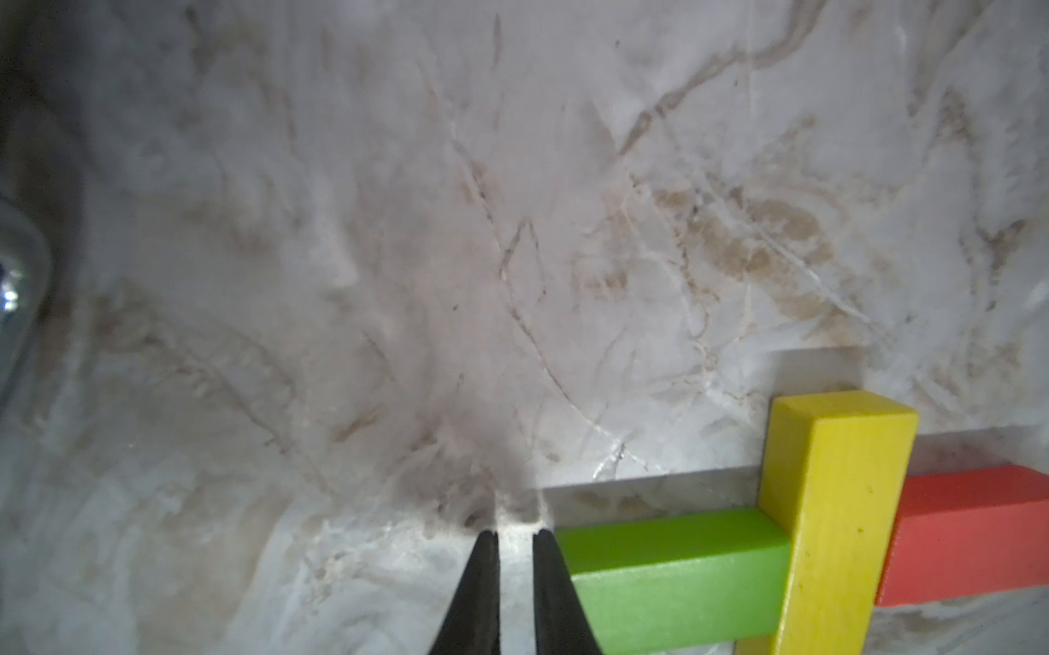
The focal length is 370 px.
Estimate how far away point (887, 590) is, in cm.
10.3
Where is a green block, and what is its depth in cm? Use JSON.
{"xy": [679, 583], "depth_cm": 9.3}
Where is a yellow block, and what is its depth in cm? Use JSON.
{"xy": [839, 444], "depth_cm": 8.9}
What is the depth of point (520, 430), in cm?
9.5
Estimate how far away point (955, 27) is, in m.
0.08
